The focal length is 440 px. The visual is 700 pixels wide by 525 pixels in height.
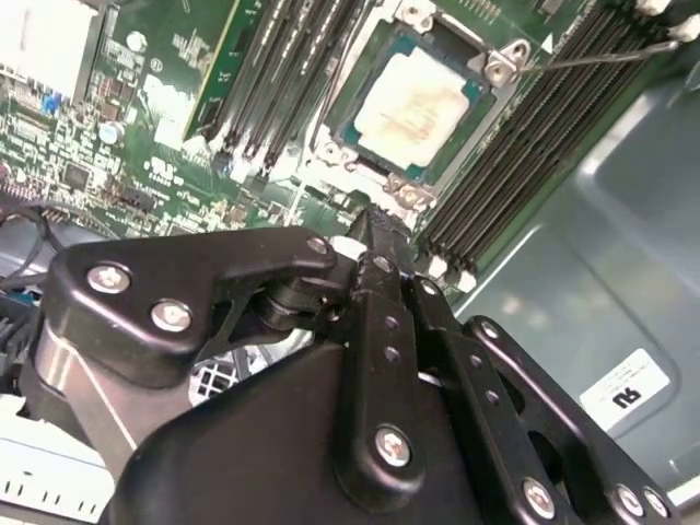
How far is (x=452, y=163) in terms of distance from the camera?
0.718 feet

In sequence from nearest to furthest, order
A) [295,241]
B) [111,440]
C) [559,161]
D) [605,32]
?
[111,440] → [295,241] → [605,32] → [559,161]

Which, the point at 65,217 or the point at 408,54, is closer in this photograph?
the point at 408,54

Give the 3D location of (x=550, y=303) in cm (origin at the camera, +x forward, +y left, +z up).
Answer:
(20.2, -9.5, -2.0)

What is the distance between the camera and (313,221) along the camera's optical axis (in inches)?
9.38

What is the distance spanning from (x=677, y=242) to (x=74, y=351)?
0.191 metres

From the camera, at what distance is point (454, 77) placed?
0.632ft

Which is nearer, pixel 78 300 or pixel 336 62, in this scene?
pixel 78 300

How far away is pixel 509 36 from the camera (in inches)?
7.47

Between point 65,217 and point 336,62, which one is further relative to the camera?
point 65,217

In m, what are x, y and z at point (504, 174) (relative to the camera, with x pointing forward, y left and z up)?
(0.222, -0.080, 0.044)

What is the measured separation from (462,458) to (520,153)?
177mm

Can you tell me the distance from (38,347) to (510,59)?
0.664 feet

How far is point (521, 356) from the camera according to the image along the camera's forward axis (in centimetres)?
11.4

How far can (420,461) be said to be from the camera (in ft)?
0.204

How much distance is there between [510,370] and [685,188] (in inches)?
4.83

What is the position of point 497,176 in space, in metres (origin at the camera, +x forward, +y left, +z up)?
(0.223, -0.077, 0.043)

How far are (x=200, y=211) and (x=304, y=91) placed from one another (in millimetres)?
86

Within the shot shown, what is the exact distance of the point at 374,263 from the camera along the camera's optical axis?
0.399 feet

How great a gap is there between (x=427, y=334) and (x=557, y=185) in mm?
162

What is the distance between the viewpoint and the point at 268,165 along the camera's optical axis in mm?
217

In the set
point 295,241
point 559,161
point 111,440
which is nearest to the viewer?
point 111,440

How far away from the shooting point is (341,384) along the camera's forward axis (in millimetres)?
76
